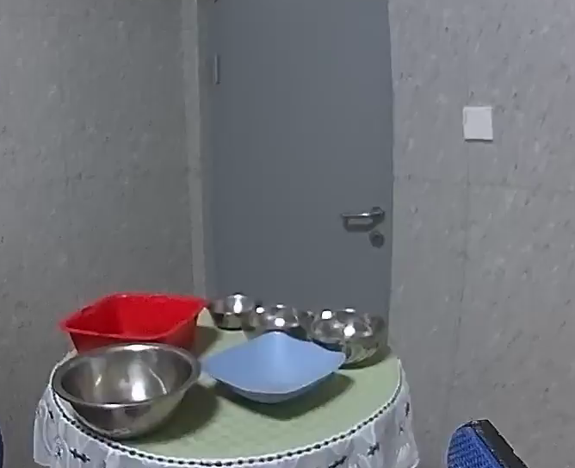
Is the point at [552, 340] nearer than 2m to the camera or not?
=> yes
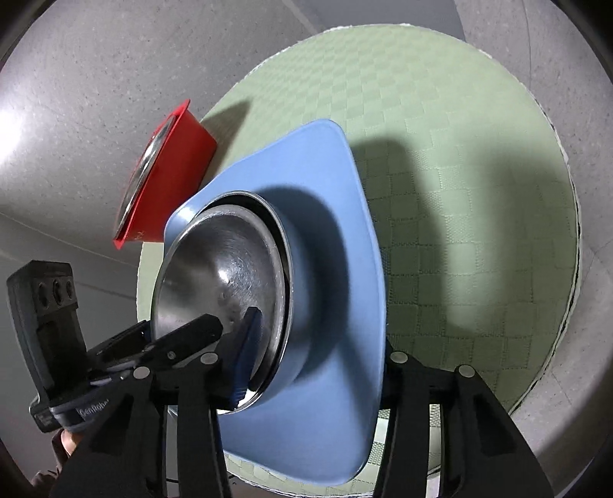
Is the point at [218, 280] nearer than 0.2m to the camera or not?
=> yes
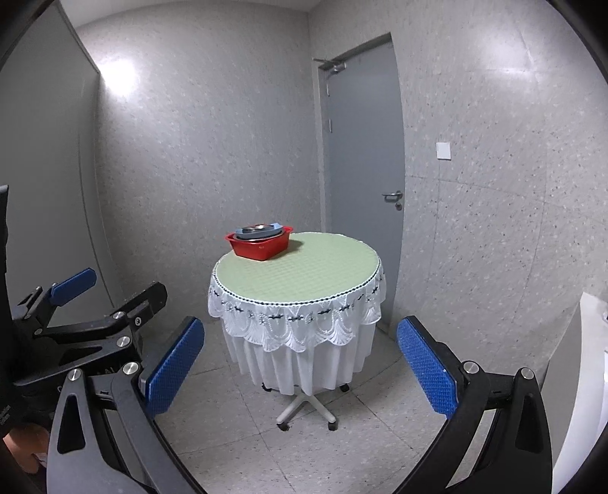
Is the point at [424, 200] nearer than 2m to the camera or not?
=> yes
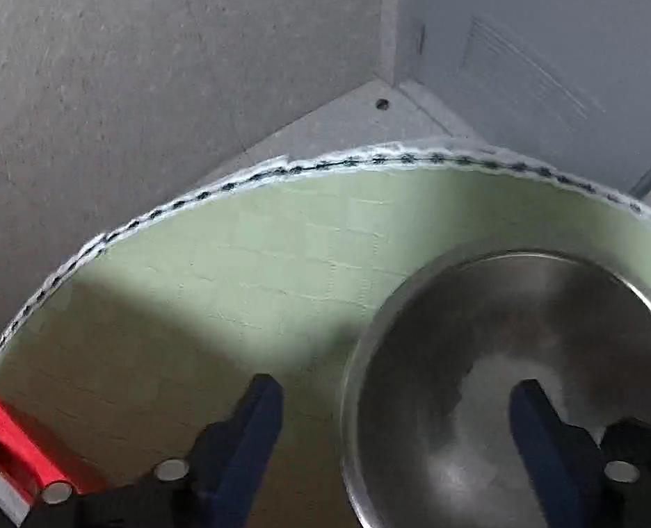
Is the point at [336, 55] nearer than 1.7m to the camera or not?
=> yes
